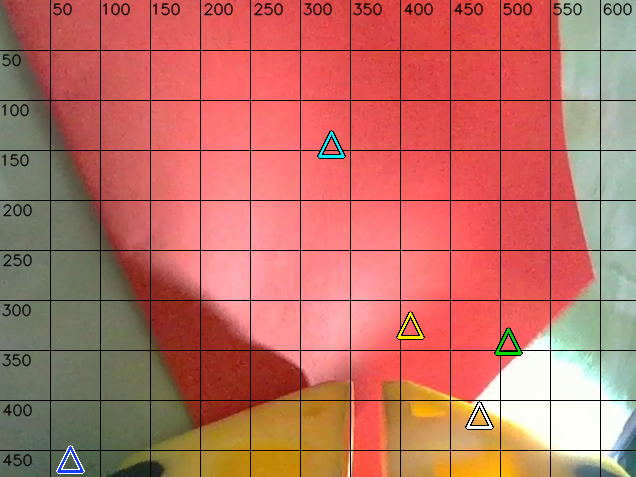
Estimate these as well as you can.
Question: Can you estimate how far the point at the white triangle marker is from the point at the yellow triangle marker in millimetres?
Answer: ~31mm

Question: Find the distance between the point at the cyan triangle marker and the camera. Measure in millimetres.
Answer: ~80mm

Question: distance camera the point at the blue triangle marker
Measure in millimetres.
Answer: ~67mm

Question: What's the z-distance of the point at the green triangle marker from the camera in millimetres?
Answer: ~138mm

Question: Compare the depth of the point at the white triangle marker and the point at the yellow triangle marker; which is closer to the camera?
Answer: the point at the white triangle marker

